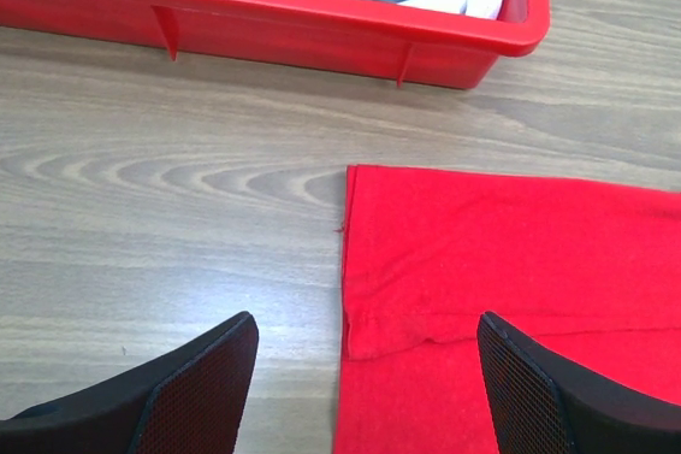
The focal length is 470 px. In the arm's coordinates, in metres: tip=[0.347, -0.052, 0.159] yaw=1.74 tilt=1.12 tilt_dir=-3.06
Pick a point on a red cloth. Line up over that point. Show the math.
Red cloth: at (637, 282)
Where the gripper would land: (333, 351)
Error right in the picture ~ 0.209 m
Error up in the picture ~ 0.048 m
Picture right, in the arm's axes = (cos(yaw), sin(yaw)) = (cos(1.74), sin(1.74)) = (-0.168, 0.986)
Picture up, in the arm's axes = (-sin(yaw), cos(yaw)) = (-0.986, -0.168)
Move = error right * picture right + error up * picture up = 0.209 * (-0.168, 0.986) + 0.048 * (-0.986, -0.168) = (-0.082, 0.198) m
New position = tip + move = (0.347, -0.052) + (-0.082, 0.198) = (0.265, 0.146) m
Length of the move = sqrt((-0.082)**2 + 0.198**2) = 0.214 m
Lined up before the move (within 0.02 m)? 0.214 >= 0.02, so no
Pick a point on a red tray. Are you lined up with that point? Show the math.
Red tray: at (177, 11)
Where the gripper would land: (333, 351)
Error right in the picture ~ -0.096 m
Error up in the picture ~ 0.183 m
Picture right, in the arm's axes = (cos(yaw), sin(yaw)) = (cos(1.74), sin(1.74)) = (-0.168, 0.986)
Picture up, in the arm's axes = (-sin(yaw), cos(yaw)) = (-0.986, -0.168)
Move = error right * picture right + error up * picture up = -0.096 * (-0.168, 0.986) + 0.183 * (-0.986, -0.168) = (-0.164, -0.125) m
New position = tip + move = (0.347, -0.052) + (-0.164, -0.125) = (0.183, -0.177) m
Length of the move = sqrt((-0.164)**2 + (-0.125)**2) = 0.206 m
Lined up (within 0.02 m)? 0.206 >= 0.02, so no
